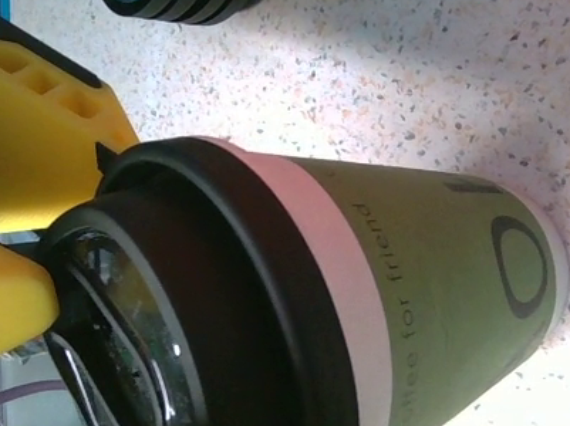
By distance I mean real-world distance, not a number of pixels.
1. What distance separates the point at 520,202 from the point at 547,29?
5 cm
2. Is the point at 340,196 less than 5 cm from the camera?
no
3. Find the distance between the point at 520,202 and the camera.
16 cm
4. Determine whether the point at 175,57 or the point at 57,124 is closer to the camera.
the point at 57,124
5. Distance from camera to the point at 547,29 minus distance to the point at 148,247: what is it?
8 cm
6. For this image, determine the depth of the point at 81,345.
12 cm
